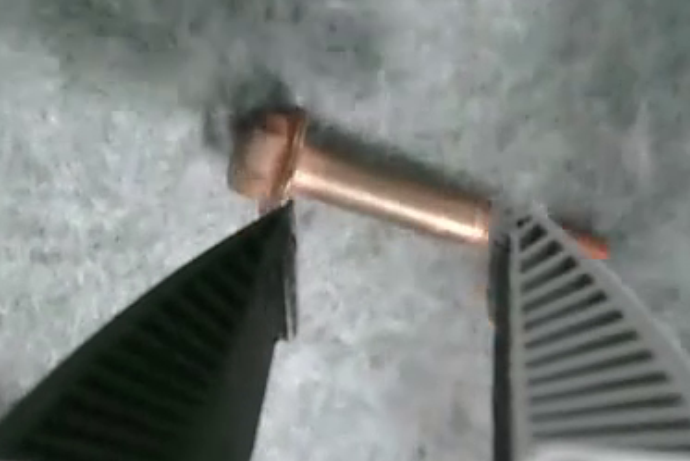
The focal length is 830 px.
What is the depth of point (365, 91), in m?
0.151
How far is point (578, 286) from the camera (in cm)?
10.8
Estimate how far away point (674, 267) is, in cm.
16.4
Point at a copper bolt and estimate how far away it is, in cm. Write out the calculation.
Position in the image: (278, 165)
Edges: (234, 150), (476, 194)
Size in the image = sqrt((476 - 234)^2 + (194 - 150)^2) = 246 px
True size: about 4.7 cm
Distance = focal length * true size / size in the image = 830 * 4.7 / 246 = 15.9 cm
